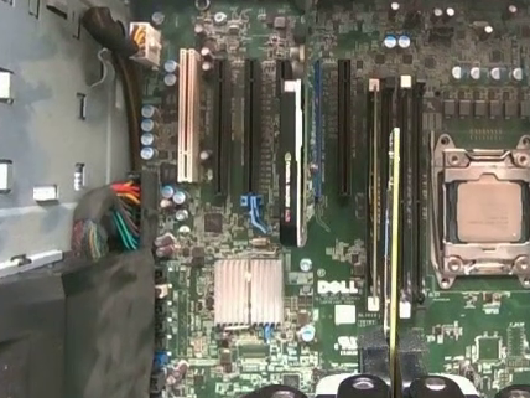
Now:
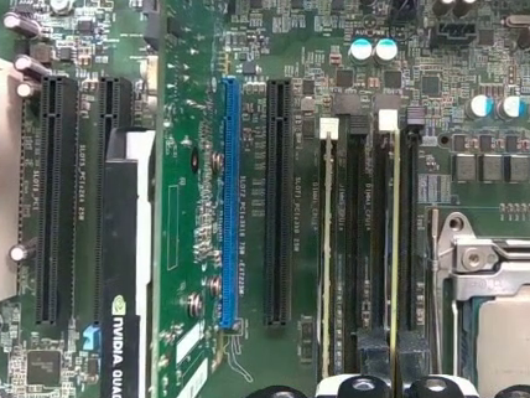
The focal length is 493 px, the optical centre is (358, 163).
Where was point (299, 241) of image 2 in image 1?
[355, 151]
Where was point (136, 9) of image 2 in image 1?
[262, 21]
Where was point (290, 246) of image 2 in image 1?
[351, 154]
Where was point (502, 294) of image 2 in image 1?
[470, 179]
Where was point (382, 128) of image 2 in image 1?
[402, 85]
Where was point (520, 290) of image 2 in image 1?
[481, 177]
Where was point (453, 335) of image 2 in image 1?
[443, 203]
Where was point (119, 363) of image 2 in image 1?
[288, 182]
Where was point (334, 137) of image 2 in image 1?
[377, 89]
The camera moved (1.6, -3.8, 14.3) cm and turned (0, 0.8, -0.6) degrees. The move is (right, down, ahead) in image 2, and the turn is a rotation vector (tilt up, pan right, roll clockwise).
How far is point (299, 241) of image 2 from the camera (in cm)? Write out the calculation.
In image 1: (355, 151)
Lens distortion: small
Corrected for the turn = (355, 151) rotated by (0, -0.8, 0.6) degrees = (348, 151)
Disparity in y = 151 - 241 = -90 px
Pixels from centre = 151 - 163 = -12 px
Depth = (focal length * move down - pixels from centre * move ahead) / disparity = (493 * (-3.8) - (-12) * 14.3) / (-90) = (-1873.4 - (-171.6)) / (-90) = -1701.8 / (-90) = 18.9 cm
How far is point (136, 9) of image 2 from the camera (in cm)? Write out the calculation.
In image 1: (262, 21)
Lens distortion: small
Corrected for the turn = (262, 21) rotated by (0, -0.8, 0.6) degrees = (256, 20)
Disparity in x = 256 - 136 = 120 px
Pixels from centre = 256 - 358 = -102 px
Depth = (focal length * move right - pixels from centre * move ahead) / disparity = (493 * 1.6 - (-102) * 14.3) / 120 = (788.8 - (-1458.6)) / 120 = 2247.4 / 120 = 18.7 cm
